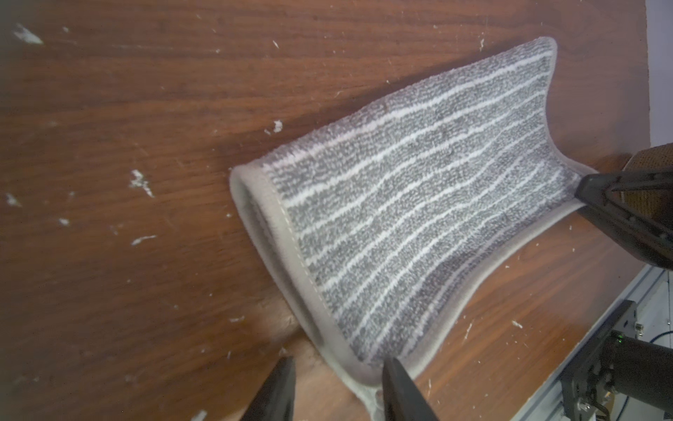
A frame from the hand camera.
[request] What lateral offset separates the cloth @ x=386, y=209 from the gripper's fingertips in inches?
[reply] 1.0 in to the right
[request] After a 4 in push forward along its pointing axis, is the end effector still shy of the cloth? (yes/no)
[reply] no
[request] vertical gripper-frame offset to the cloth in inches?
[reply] 1.4 in up
